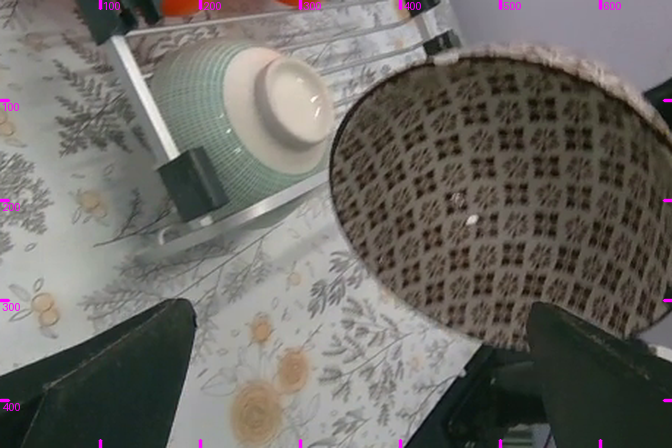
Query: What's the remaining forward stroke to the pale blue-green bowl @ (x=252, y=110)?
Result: approx. 15.4 centimeters
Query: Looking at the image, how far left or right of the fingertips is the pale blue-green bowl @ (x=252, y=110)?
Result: 5.6 centimeters left
